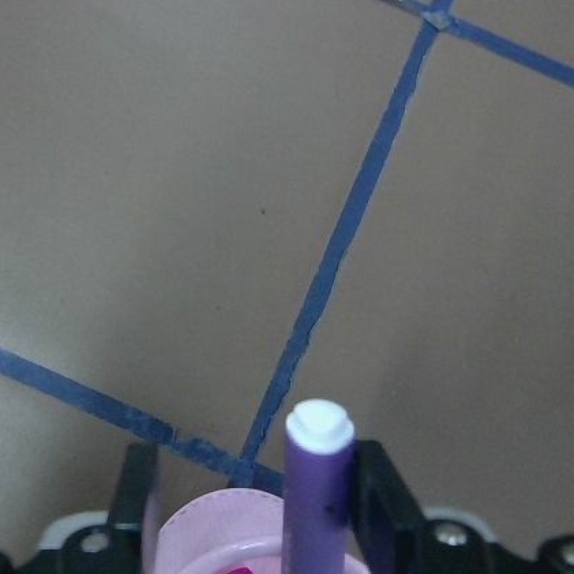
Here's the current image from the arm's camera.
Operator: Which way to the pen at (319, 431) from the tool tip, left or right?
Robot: Right.
